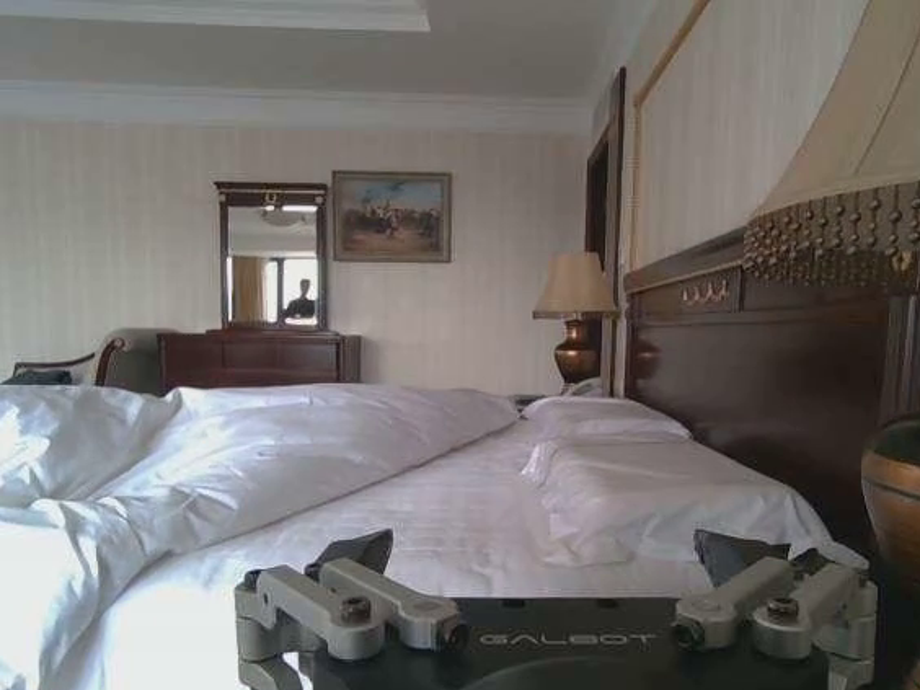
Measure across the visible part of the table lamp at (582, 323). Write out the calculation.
Real span ≈ 54.4 cm
Opposite edges: (554, 260), (598, 360)
Apparent span = sqrt((598 - 554)^2 + (360 - 260)^2) = 109 px
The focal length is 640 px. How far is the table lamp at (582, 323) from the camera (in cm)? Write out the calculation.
Depth = focal length * real span / apparent span = 640 * 54.4 / 109 = 319.4 cm
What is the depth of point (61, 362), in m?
4.381
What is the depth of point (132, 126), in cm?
429.2
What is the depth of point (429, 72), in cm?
392.1
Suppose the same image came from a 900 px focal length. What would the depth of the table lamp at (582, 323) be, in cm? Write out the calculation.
Depth = focal length * real span / apparent span = 900 * 54.4 / 109 = 449.2 cm
